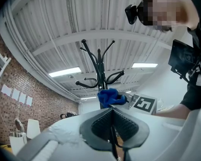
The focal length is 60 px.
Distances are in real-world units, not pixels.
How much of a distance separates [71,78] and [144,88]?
470.3 centimetres

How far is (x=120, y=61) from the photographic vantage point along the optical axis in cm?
225.7

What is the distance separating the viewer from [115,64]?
92.90 inches

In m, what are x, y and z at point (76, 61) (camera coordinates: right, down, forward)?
(-0.939, -0.696, 2.107)

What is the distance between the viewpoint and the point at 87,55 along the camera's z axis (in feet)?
6.321

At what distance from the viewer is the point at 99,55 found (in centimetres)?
46.1

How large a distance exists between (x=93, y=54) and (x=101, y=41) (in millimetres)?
492

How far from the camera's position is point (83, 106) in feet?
16.078

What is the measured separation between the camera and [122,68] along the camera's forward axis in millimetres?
2620

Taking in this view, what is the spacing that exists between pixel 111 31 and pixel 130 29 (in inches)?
25.01

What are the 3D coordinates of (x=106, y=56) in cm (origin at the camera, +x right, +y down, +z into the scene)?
(20.5, -88.2, 200.5)

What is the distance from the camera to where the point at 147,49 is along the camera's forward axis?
1.627 metres

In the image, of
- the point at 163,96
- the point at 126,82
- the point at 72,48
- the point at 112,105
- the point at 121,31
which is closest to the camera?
the point at 112,105

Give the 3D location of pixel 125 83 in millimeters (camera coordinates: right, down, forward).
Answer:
(1903, 246, 4159)

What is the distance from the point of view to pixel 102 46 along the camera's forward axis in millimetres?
1669

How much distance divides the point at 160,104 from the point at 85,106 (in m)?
5.386

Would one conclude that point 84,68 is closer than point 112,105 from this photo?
No

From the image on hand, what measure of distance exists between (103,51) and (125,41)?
30.66 inches

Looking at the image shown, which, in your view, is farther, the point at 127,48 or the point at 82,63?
the point at 82,63

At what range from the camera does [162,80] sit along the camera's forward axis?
1915mm

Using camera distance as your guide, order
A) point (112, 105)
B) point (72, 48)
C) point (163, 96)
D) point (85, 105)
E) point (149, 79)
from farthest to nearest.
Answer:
point (85, 105), point (149, 79), point (163, 96), point (72, 48), point (112, 105)

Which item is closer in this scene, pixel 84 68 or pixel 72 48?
pixel 72 48

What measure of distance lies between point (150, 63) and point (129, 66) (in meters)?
1.076
